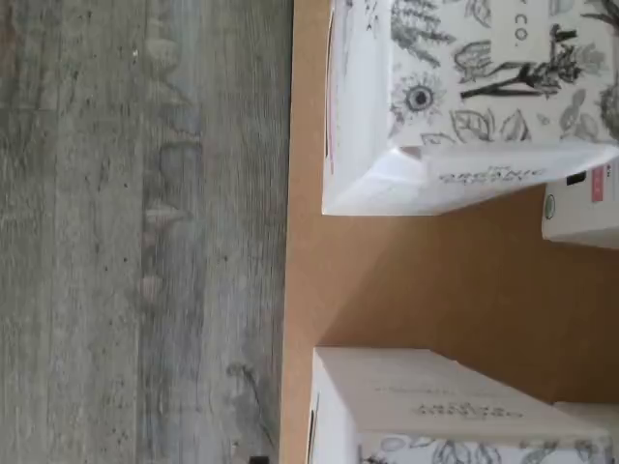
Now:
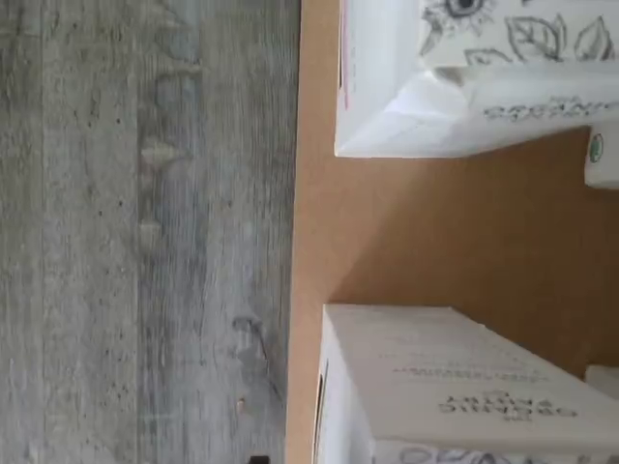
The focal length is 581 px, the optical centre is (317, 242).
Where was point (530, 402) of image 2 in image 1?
[486, 408]
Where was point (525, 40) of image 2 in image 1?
[464, 126]
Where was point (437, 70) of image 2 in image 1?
[402, 148]
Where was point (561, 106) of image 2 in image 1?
[498, 173]
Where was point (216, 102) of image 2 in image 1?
[214, 168]
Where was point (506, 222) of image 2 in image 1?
[474, 272]
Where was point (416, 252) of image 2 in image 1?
[395, 300]
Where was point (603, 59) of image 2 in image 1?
[521, 140]
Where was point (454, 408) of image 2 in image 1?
[424, 412]
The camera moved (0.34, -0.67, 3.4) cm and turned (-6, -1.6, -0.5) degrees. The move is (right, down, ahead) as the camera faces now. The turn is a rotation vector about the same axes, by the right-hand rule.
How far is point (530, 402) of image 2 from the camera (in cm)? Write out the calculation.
In image 1: (486, 408)
Lens distortion: small
With the camera's turn undone = (486, 408) rotated by (6, 1.6, 0.5) degrees = (498, 346)
Disparity in y = 346 − 402 = -56 px
Pixels from centre = 346 − 242 = 104 px
Depth = (focal length × move down − pixels from centre × move ahead) ÷ disparity = (581 × (-0.67) − 104 × 3.4) ÷ (-56) = (-389.27 − 353.6) ÷ (-56) = -742.87 ÷ (-56) = 13.3 cm
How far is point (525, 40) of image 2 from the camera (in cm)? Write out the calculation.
In image 1: (464, 126)
Lens distortion: small
With the camera's turn undone = (464, 126) rotated by (6, 1.6, 0.5) degrees = (487, 61)
Disparity in x = 487 − 525 = -38 px
Pixels from centre = 487 − 317 = 170 px
Depth = (focal length × move right − pixels from centre × move ahead) ÷ disparity = (581 × 0.34 − 170 × 3.4) ÷ (-38) = (197.54 − 578) ÷ (-38) = -380.46 ÷ (-38) = 10.0 cm
